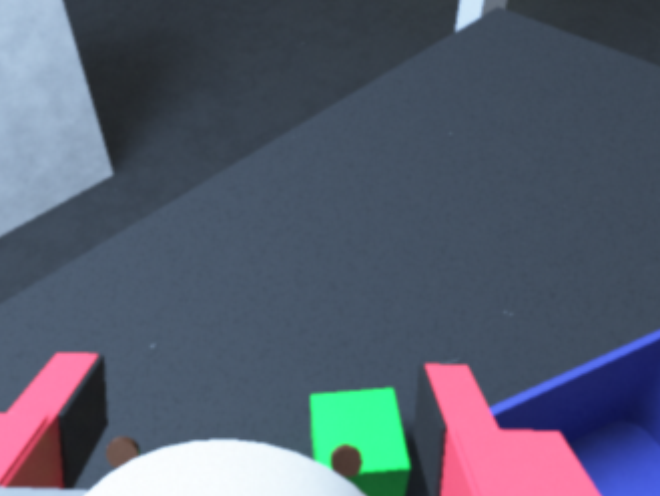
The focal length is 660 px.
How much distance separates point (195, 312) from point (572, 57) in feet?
1.354

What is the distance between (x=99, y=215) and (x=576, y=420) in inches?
50.18

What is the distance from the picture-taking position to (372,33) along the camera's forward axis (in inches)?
77.48

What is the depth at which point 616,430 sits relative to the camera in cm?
34.2

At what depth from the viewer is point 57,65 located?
1256mm

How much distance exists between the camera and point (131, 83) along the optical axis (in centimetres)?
178.1

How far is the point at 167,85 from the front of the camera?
177.4 cm

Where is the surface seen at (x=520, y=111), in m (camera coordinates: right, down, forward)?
(0.153, -0.110, 0.534)

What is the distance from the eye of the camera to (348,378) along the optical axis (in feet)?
1.192

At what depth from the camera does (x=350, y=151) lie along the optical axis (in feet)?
1.635

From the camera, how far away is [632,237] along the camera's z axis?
0.438m

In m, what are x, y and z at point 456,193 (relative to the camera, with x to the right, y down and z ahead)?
(0.088, -0.038, 0.466)

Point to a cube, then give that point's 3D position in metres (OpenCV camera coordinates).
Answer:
(370,434), at (0.017, 0.083, 0.299)
